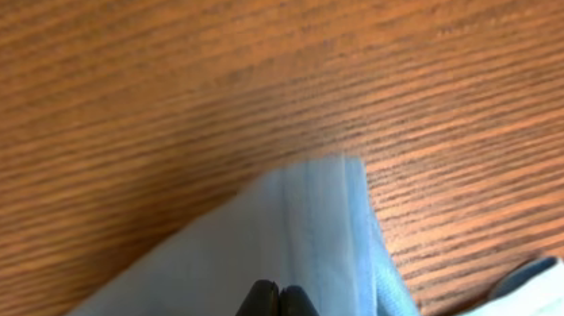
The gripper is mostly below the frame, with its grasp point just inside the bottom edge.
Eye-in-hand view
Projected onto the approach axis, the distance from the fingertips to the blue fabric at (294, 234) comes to 1.2 inches.
